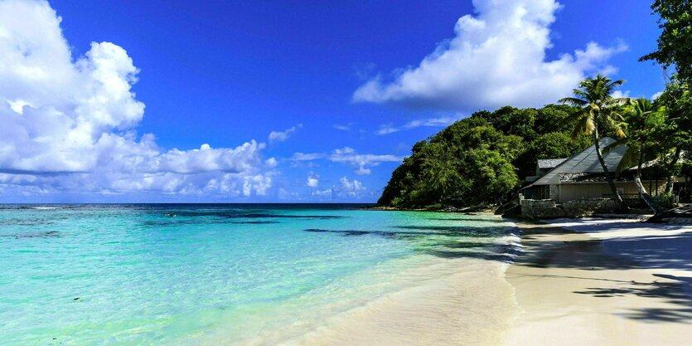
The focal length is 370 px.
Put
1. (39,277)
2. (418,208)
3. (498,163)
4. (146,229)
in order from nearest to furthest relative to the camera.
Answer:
(39,277) < (146,229) < (498,163) < (418,208)

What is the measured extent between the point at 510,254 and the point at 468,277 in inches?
165

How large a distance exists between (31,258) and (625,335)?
16.4m

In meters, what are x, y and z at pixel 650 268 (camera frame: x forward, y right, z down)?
(8.10, 6.68, 2.09)

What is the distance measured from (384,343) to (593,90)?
29547 millimetres

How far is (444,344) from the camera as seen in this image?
431cm

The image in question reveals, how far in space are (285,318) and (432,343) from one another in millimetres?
2402

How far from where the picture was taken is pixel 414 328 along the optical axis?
498cm

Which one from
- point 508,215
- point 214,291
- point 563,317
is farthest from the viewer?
point 508,215

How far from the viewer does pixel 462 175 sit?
54.9 metres

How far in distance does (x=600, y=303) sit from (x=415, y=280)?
11.7 ft

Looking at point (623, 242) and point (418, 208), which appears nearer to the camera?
point (623, 242)

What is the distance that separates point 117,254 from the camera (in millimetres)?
13352

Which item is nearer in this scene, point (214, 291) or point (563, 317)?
point (563, 317)

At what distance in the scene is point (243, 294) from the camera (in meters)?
7.33

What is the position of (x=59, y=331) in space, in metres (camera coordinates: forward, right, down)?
(5.42, -4.20, 2.32)

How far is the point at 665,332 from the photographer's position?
4.19 metres

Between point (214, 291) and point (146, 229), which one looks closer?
point (214, 291)

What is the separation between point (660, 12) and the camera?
1388cm

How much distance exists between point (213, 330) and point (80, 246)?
567 inches

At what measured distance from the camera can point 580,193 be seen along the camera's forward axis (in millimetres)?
31094

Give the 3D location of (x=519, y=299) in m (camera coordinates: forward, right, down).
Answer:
(6.09, 2.85, 2.09)

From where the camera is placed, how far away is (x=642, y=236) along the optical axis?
14.3m
